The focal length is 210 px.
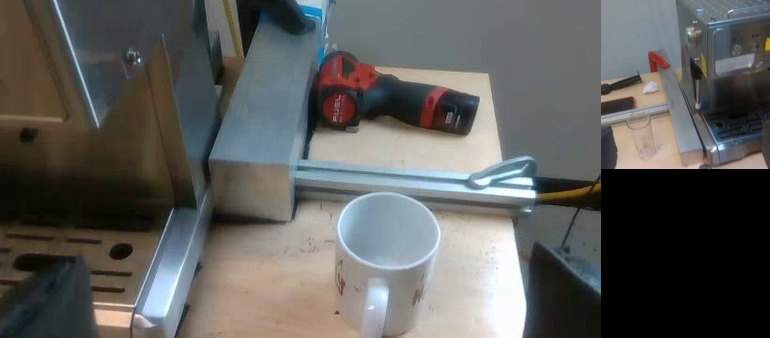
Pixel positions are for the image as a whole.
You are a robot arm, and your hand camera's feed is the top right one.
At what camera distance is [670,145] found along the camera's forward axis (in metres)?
0.54

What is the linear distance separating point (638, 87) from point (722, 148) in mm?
423

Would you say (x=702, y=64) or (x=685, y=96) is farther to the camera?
(x=685, y=96)

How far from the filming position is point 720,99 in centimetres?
54.6

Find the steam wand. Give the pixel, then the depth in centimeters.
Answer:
(697,88), 50.1 centimeters

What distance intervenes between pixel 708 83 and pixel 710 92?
28mm

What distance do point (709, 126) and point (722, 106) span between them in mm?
81

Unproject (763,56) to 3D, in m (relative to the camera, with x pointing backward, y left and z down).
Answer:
(-0.371, -0.134, -0.048)

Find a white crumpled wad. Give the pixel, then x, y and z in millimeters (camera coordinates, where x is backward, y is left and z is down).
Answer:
(651, 87), at (-728, 118, 10)

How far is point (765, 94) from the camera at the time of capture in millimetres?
579

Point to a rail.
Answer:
[630, 116]

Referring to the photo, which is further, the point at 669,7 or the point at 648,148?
the point at 669,7

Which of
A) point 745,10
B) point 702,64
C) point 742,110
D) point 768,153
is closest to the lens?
point 768,153

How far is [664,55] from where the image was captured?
0.86m

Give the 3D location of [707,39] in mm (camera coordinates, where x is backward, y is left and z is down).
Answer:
(-334, -33, -70)

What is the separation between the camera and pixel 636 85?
78.3cm

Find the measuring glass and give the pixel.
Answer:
(641, 135)

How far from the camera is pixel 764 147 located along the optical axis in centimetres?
11.7

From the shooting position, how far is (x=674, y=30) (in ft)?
2.98

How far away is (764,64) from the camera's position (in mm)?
381

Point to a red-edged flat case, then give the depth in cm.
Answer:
(610, 107), 66.4 cm

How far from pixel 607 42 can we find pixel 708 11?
2.001 ft

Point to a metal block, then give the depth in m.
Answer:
(675,105), 0.588 m
